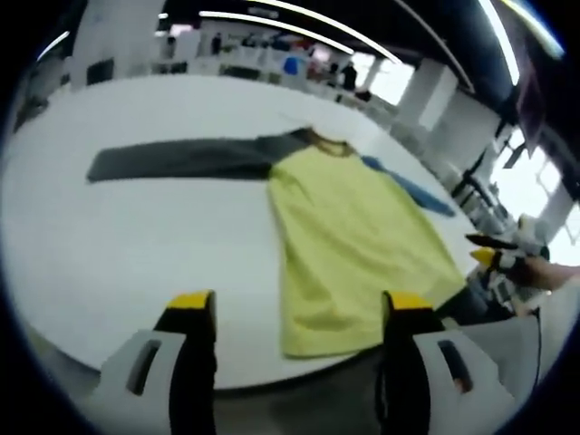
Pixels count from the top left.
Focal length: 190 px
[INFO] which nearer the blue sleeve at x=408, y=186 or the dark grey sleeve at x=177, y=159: the dark grey sleeve
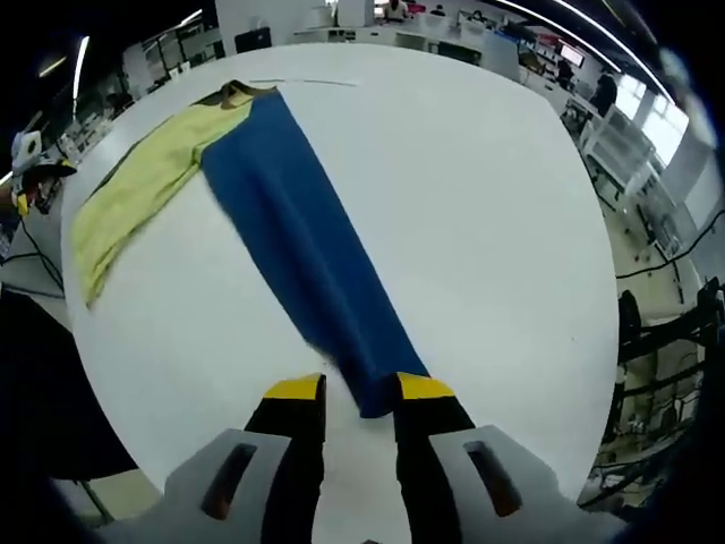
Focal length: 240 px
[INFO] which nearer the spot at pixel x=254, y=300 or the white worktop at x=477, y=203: the spot at pixel x=254, y=300
